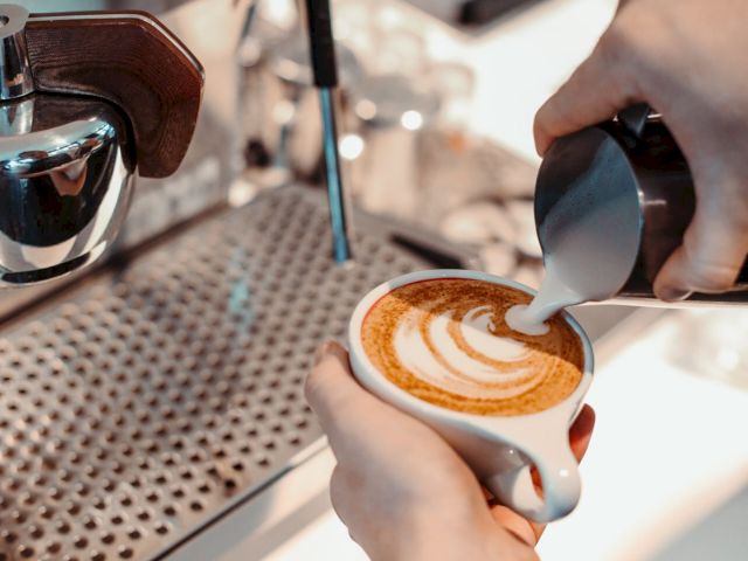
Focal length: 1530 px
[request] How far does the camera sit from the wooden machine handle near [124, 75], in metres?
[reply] Depth: 0.667 m.
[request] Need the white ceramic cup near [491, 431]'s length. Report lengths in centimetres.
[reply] Looks like 12.5 cm.
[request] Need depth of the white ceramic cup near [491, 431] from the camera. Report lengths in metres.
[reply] The white ceramic cup near [491, 431] sits about 0.643 m away.
